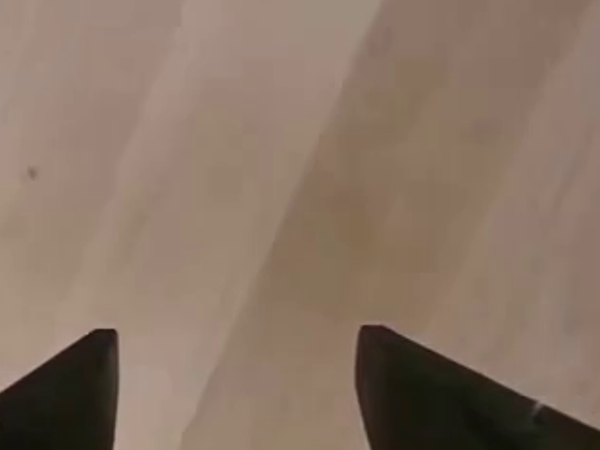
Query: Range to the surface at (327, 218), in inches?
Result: 6.8in
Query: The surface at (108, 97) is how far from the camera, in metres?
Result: 0.161m
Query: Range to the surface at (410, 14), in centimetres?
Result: 16.9cm
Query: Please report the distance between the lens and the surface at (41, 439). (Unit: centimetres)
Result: 6.2cm
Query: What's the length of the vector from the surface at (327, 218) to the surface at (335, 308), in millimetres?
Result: 25mm
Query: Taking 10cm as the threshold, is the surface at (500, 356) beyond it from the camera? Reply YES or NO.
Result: YES
